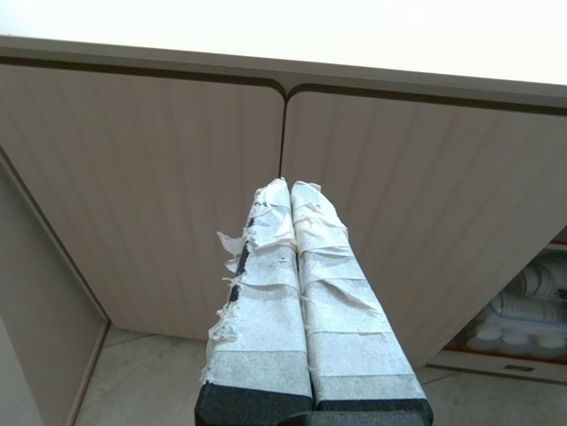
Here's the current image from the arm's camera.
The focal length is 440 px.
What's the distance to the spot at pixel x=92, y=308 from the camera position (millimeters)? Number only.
1120

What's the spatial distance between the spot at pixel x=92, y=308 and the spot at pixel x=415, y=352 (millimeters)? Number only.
828

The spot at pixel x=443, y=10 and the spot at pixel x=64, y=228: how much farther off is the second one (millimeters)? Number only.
232

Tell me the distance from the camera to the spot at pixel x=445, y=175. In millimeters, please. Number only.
599

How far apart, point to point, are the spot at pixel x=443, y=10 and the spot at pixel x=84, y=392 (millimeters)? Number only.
1161

